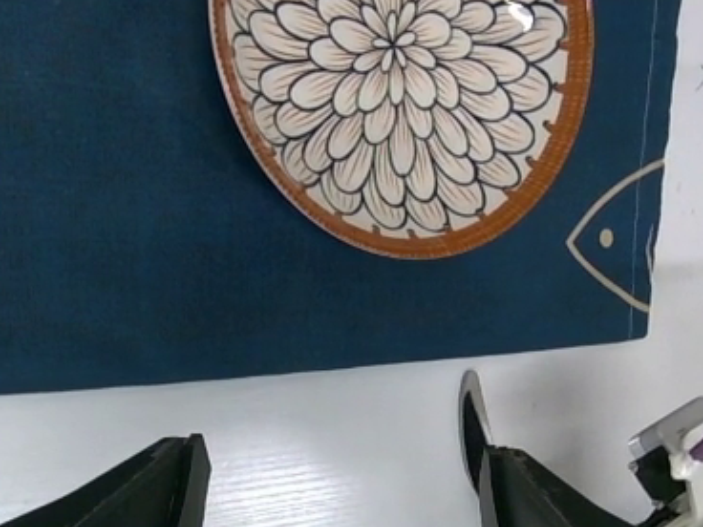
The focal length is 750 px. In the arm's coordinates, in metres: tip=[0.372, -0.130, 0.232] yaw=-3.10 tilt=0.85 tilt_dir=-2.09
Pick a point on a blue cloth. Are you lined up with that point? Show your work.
Blue cloth: at (27, 201)
Going straight down, the gripper lands at: (108, 331)
Error right in the image ≈ -0.030 m
Error up in the image ≈ 0.055 m
Image right, in the arm's axes = (cos(yaw), sin(yaw)) = (cos(-3.10), sin(-3.10)) = (-0.999, -0.042)
Image up, in the arm's axes = (-sin(yaw), cos(yaw)) = (0.042, -0.999)
Move = error right * image right + error up * image up = -0.030 * (-0.999, -0.042) + 0.055 * (0.042, -0.999) = (0.032, -0.054) m
Target = tip + move = (0.372, -0.130) + (0.032, -0.054) = (0.404, -0.184) m
Length of the move = sqrt(0.032^2 + (-0.054)^2) = 0.063 m
Lined up (within 0.02 m)? 0.063 >= 0.02, so no
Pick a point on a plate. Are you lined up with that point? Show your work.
Plate: at (404, 52)
Going straight down, the gripper lands at: (108, 331)
Error right in the image ≈ 0.146 m
Error up in the image ≈ 0.130 m
Image right, in the arm's axes = (cos(yaw), sin(yaw)) = (cos(-3.10), sin(-3.10)) = (-0.999, -0.042)
Image up, in the arm's axes = (-sin(yaw), cos(yaw)) = (0.042, -0.999)
Move = error right * image right + error up * image up = 0.146 * (-0.999, -0.042) + 0.130 * (0.042, -0.999) = (-0.140, -0.136) m
Target = tip + move = (0.372, -0.130) + (-0.140, -0.136) = (0.232, -0.266) m
Length of the move = sqrt((-0.140)^2 + (-0.136)^2) = 0.195 m
Lined up (within 0.02 m)? 0.195 >= 0.02, so no
